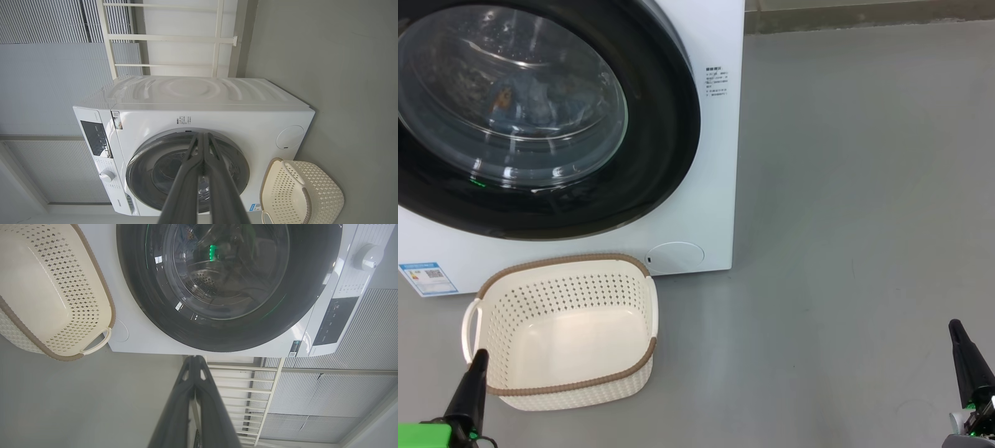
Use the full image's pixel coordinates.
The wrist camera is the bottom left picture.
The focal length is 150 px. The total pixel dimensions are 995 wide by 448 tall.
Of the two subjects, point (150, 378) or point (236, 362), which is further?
point (236, 362)

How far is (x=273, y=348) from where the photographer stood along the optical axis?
0.47 meters

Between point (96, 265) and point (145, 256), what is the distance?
0.14 m

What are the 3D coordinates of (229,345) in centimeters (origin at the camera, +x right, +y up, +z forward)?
(8.5, -3.6, 42.9)

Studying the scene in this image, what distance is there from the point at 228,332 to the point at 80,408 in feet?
1.69

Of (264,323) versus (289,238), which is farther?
(264,323)

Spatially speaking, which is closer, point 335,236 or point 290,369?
point 335,236

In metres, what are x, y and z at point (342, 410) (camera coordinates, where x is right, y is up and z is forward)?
(1.567, -0.855, 1.570)

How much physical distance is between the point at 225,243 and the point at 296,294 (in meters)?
0.21

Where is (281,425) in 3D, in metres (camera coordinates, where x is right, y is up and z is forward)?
(1.048, -1.177, 1.889)

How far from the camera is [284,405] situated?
1699 millimetres

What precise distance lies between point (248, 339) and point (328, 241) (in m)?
0.26

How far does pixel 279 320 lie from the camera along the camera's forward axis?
1.241ft

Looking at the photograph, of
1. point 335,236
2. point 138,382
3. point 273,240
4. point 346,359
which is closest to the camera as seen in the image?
point 335,236

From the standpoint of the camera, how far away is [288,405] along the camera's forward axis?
1682mm

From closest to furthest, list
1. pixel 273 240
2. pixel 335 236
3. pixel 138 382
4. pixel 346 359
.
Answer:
pixel 335 236, pixel 273 240, pixel 138 382, pixel 346 359

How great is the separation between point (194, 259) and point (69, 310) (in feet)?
1.26

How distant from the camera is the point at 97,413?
1.738 ft

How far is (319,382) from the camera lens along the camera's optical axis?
1.45 m

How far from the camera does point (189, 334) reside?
42.9cm

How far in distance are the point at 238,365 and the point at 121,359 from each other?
4.244ft

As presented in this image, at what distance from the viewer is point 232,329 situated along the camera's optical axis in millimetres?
417

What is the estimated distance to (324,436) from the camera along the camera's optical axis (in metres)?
1.84
